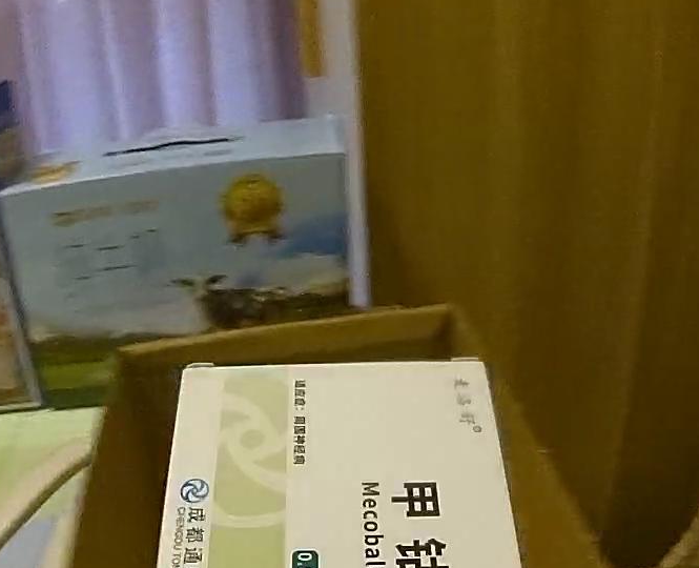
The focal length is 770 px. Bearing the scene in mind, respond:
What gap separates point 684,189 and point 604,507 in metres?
0.411

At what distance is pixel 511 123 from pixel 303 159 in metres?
0.246

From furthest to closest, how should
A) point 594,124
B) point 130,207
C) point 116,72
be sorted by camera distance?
point 116,72, point 594,124, point 130,207

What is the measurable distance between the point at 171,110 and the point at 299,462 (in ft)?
4.651

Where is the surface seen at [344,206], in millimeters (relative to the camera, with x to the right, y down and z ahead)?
(-4, -59, 600)

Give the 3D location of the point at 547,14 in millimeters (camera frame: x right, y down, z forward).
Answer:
(182, -257, 697)

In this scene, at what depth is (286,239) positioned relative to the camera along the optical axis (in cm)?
60.6

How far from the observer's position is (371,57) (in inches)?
27.45

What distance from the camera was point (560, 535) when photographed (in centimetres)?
32.1

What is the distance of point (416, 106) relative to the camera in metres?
0.719

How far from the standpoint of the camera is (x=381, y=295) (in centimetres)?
78.4

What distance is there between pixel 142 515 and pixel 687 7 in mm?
672

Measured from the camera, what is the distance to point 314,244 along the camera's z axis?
1.995ft

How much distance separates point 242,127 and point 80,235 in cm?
16.5

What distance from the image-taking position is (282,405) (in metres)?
0.154

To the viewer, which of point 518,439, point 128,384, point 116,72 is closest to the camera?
point 518,439

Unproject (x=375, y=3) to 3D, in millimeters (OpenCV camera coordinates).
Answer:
(24, -252, 679)

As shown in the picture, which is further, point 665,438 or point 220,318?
point 665,438

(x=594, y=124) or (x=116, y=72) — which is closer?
(x=594, y=124)

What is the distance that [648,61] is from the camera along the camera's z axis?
72.3 centimetres

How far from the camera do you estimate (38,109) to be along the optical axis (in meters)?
1.447

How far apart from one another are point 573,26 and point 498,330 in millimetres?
321
